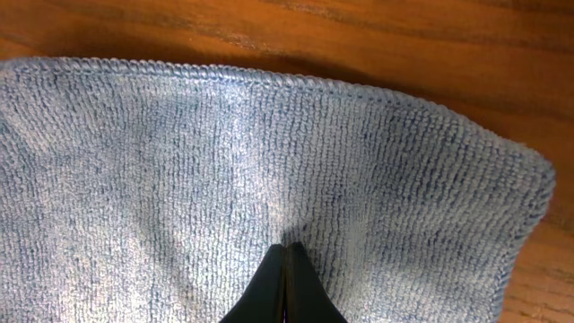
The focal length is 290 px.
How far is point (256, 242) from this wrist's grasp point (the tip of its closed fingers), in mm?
14

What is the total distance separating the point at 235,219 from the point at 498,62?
9.5 cm

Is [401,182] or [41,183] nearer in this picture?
[401,182]

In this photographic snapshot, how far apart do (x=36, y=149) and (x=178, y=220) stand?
58 mm

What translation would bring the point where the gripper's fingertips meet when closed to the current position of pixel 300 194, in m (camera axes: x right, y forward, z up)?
(0.006, 0.001, 0.024)

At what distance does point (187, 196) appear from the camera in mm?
105

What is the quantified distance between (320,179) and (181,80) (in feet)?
0.180

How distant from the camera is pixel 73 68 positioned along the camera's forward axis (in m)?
0.093

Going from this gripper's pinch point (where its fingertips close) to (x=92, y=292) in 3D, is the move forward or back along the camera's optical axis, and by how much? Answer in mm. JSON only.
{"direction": "forward", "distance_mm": 25}

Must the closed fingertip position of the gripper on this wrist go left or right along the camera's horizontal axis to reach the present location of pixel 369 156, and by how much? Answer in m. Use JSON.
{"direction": "right", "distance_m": 0.027}

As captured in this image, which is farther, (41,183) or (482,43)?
(41,183)

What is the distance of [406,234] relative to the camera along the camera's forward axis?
9.4 cm

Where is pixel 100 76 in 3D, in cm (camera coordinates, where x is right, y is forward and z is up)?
(-5.9, 9.4, 2.7)

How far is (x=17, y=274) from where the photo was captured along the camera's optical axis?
12.1 cm

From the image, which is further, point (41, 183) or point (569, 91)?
point (41, 183)

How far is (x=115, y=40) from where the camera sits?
0.103 meters

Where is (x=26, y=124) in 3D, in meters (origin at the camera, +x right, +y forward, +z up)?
(-0.090, 0.101, 0.013)

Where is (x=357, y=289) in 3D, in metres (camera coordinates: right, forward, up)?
(0.025, 0.100, -0.044)

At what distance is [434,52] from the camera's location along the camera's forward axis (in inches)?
3.37

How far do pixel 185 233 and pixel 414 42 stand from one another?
0.100 metres

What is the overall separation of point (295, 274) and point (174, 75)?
7.0 centimetres

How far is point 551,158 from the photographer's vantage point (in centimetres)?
8.5

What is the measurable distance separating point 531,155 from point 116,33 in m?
0.137

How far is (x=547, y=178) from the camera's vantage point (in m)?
0.080

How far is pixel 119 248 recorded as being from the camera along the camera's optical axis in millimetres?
114
